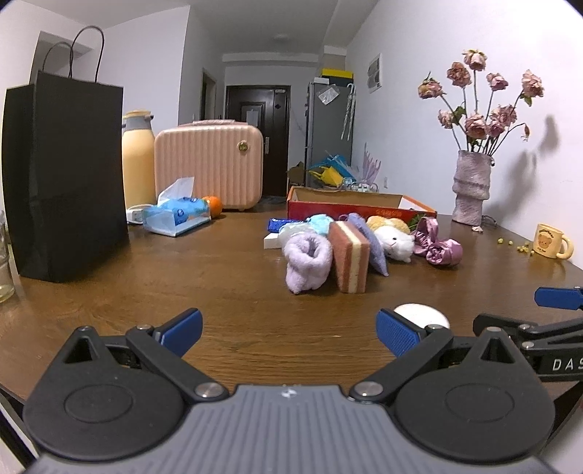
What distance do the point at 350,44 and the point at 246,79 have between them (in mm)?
2181

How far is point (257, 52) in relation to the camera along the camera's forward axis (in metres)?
3.935

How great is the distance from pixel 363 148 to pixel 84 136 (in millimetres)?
2770

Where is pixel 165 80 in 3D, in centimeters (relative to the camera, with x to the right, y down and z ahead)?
(-136.8, -179.9, 237.5)

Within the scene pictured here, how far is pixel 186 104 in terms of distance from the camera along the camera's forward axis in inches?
107.19

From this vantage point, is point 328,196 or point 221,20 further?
point 221,20

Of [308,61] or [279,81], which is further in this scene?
[279,81]

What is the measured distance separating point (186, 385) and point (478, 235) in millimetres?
819

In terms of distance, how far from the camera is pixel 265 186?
16.800ft

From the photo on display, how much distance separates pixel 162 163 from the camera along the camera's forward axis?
2.215ft

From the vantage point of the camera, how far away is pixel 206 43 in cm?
293.7

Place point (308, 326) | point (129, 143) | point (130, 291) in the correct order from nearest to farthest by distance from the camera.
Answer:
point (308, 326), point (130, 291), point (129, 143)

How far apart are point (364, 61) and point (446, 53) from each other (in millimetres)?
1728

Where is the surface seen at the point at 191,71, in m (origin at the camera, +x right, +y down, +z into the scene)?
(-1.191, -2.082, 2.660)

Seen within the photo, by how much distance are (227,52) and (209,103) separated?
115.0cm

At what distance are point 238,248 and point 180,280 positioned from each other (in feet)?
0.497

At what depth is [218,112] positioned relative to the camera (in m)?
4.242

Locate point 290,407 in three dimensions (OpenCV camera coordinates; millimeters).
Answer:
(0, 37, 54)

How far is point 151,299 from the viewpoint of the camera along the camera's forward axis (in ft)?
0.999

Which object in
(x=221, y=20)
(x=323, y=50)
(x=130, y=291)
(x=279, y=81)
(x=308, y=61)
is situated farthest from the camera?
(x=279, y=81)

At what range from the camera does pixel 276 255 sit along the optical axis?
459mm

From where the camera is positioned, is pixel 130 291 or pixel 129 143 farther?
pixel 129 143

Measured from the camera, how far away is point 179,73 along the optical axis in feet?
7.766
